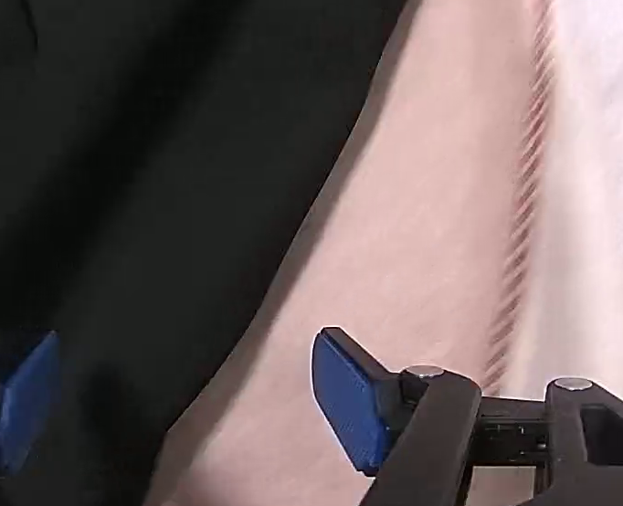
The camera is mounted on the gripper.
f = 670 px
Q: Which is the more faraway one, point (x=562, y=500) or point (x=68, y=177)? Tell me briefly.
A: Point (x=68, y=177) is farther.
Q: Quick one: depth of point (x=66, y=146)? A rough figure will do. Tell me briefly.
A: Roughly 167 mm from the viewpoint.
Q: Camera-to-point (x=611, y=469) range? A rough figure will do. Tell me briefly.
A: Close to 71 mm.
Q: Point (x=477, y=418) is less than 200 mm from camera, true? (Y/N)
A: Y.
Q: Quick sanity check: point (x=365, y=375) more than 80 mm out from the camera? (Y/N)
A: Y.
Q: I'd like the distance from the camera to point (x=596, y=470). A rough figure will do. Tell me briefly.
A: The depth is 72 mm.
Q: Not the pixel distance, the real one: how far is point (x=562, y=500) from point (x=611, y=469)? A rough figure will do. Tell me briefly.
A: Roughly 9 mm in a straight line.
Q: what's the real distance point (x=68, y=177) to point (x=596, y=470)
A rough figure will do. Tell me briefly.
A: approx 143 mm
